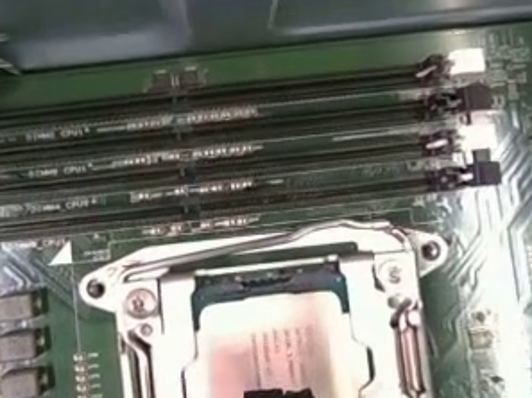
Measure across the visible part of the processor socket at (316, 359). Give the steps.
Actual span ~ 8.1 cm
Endpoints: (126, 385), (425, 345)
Span in the image = sqrt((425 - 126)**2 + (385 - 345)**2) = 302 px
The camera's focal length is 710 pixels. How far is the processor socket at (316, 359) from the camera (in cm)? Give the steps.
Distance from the camera = focal length * actual span / span in the image = 710 * 8.1 / 302 = 19.0 cm
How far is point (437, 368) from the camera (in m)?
0.20
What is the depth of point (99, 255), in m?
0.20
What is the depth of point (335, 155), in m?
0.20
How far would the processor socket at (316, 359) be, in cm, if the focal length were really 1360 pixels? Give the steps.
Distance from the camera = focal length * actual span / span in the image = 1360 * 8.1 / 302 = 36.5 cm
